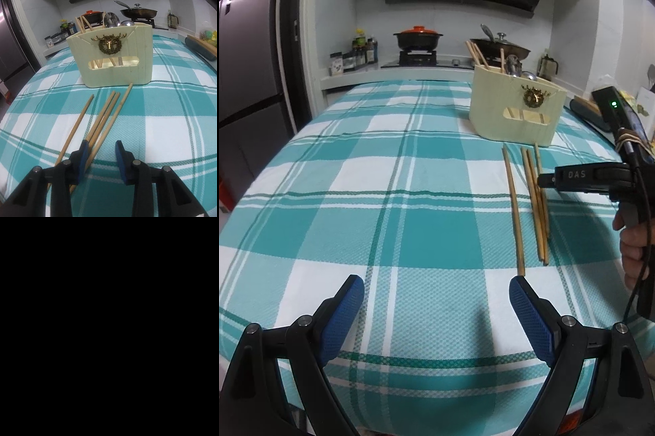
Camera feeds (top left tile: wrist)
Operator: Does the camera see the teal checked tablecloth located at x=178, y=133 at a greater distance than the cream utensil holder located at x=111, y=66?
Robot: No
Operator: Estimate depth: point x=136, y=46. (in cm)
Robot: 15cm
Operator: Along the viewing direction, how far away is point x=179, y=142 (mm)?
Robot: 119mm
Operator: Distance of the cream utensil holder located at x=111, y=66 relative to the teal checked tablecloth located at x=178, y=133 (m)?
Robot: 0.16m
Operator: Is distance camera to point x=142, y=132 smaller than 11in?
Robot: Yes
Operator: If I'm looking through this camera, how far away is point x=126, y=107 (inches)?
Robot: 7in
